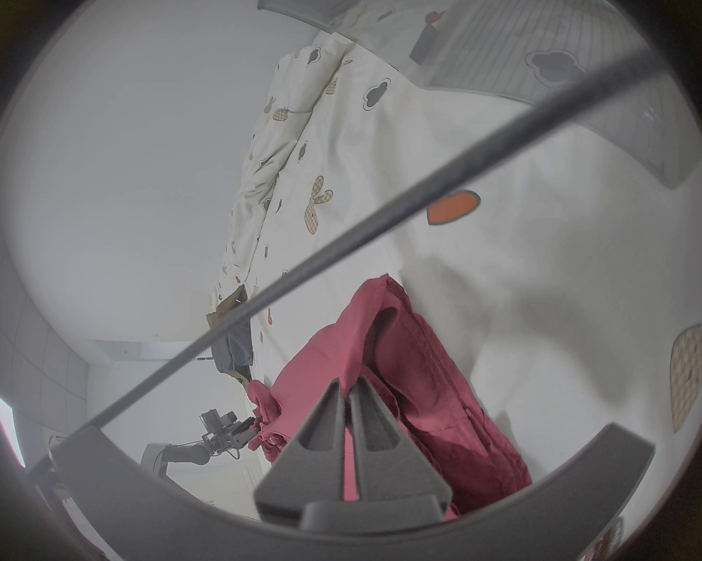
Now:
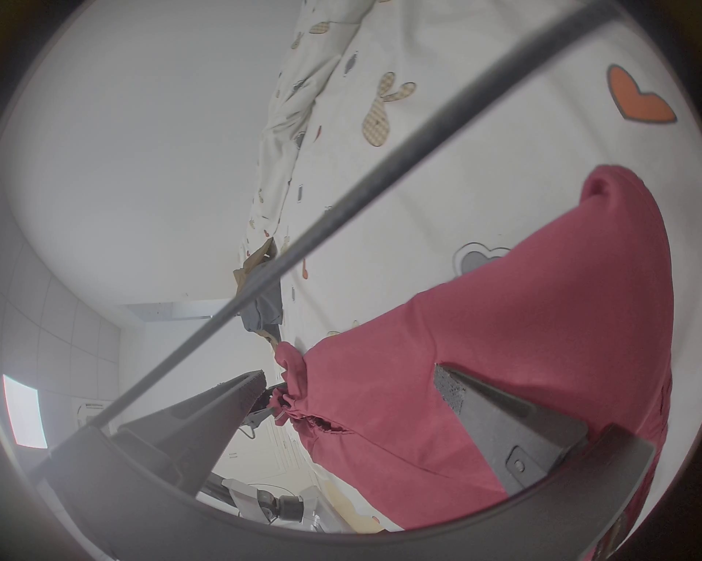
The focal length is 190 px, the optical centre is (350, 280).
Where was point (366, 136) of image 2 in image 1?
[306, 223]
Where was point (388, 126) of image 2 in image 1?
[317, 220]
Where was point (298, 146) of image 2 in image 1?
[265, 210]
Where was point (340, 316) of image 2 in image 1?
[294, 353]
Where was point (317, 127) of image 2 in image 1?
[278, 200]
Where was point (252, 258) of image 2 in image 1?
[225, 302]
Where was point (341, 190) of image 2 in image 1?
[292, 260]
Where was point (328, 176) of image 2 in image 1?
[285, 246]
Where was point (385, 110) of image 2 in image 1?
[314, 209]
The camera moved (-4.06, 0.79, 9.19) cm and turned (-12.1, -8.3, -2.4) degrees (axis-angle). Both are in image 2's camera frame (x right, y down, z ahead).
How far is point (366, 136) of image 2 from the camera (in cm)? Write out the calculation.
Same point in image 1: (306, 223)
Lens distortion: too large to triangulate
Estimated depth: about 17.6 cm
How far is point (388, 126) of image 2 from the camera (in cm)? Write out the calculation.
Same point in image 1: (317, 220)
Lens distortion: too large to triangulate
Estimated depth: about 14.4 cm
